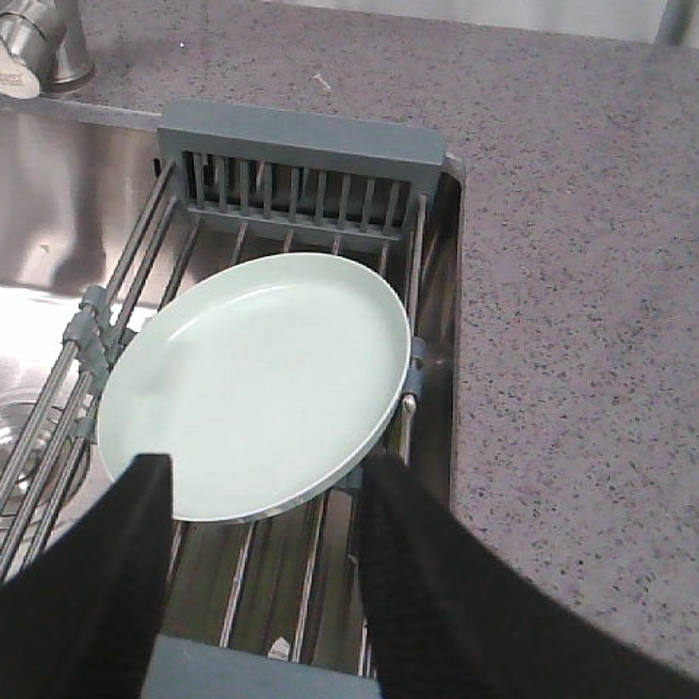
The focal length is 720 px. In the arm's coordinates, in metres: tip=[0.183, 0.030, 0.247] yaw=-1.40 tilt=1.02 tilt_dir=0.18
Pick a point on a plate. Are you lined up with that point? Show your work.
Plate: pixel (259, 385)
Going straight down, the gripper lands at: (266, 690)
Offset right in the picture ≈ -0.004 m
Offset up in the picture ≈ 0.156 m
Picture right, in the arm's axes = (cos(yaw), sin(yaw)) = (cos(-1.40), sin(-1.40)) = (0.170, -0.985)
Picture up, in the arm's axes = (-sin(yaw), cos(yaw)) = (0.985, 0.170)
Move = offset right · picture right + offset up · picture up = -0.004 · (0.170, -0.985) + 0.156 · (0.985, 0.170) = (0.153, 0.030) m
Goal = tip + move = (0.183, 0.030) + (0.153, 0.030) = (0.336, 0.060) m
Distance to move = √(0.153² + 0.030²) = 0.156 m
Lined up (within 0.02 m)? 0.156 ≥ 0.02, so no
